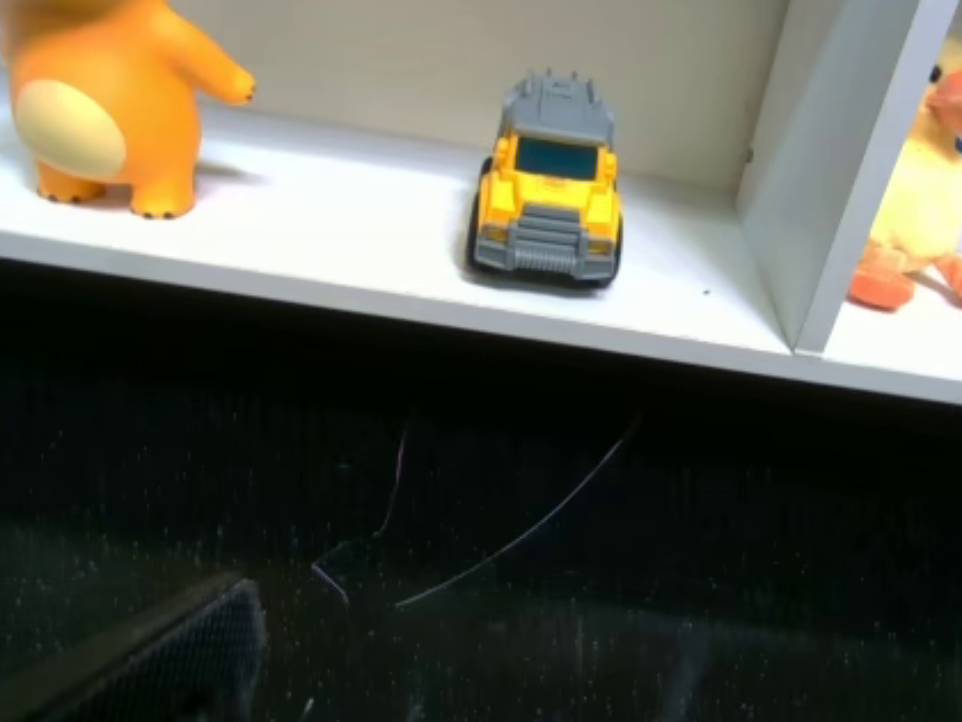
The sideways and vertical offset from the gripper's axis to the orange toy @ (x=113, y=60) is 18.2 cm to the left and 6.8 cm up.
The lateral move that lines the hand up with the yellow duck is 16.4 cm to the right.
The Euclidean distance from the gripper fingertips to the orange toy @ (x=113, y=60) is 30.2 cm.
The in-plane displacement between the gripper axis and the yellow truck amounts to 1.8 cm to the left and 0.5 cm up.
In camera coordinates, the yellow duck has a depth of 36.8 cm.
